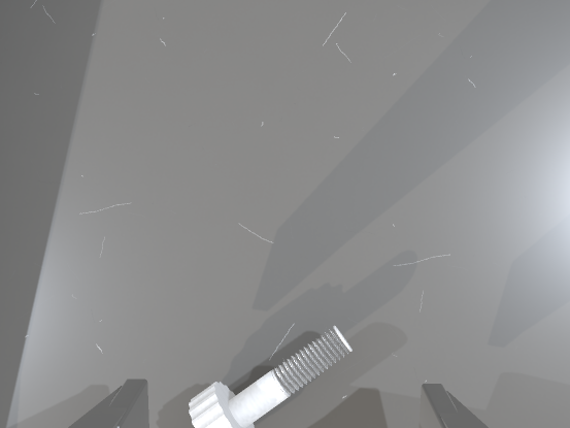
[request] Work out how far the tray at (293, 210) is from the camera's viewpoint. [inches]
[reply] 5.9
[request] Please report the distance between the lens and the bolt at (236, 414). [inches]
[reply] 5.1
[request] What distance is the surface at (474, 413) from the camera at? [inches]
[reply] 5.4
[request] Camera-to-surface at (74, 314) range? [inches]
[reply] 5.9
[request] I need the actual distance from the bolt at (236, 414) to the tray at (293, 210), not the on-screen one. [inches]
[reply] 2.2
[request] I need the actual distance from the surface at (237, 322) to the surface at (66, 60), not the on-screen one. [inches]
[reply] 3.7
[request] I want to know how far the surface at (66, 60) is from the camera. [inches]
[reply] 6.4
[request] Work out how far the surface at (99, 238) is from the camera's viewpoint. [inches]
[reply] 6.0
